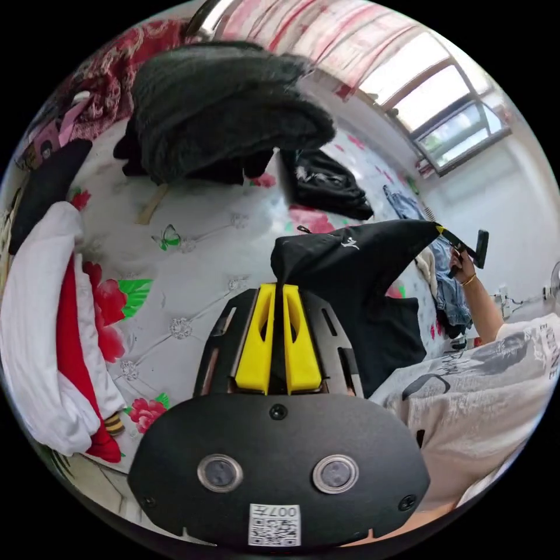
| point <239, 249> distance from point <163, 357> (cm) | 22 |
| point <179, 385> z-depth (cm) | 19 |
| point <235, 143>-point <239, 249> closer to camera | point <235, 143> |
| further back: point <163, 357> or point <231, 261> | point <231, 261> |
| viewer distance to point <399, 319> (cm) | 43 |
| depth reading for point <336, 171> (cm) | 44 |
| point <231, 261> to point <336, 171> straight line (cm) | 44 |
